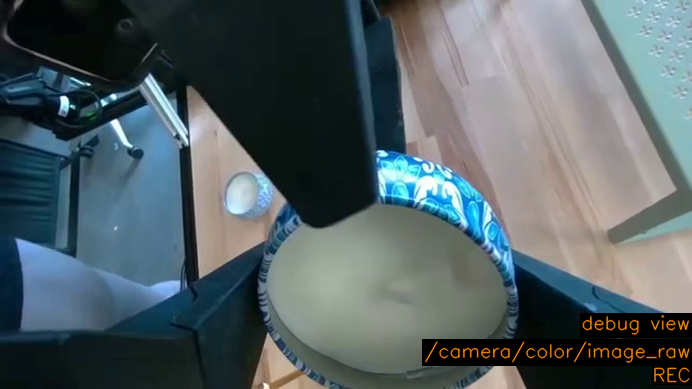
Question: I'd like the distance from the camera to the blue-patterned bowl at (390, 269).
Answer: 102 millimetres

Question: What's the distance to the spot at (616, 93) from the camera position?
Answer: 369 millimetres

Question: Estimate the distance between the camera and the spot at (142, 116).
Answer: 1886 millimetres

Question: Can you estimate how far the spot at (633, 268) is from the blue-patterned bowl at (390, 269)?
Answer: 346 millimetres

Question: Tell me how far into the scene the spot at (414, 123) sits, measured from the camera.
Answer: 438 millimetres

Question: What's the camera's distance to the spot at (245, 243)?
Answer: 481 millimetres

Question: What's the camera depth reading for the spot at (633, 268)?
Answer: 331 millimetres

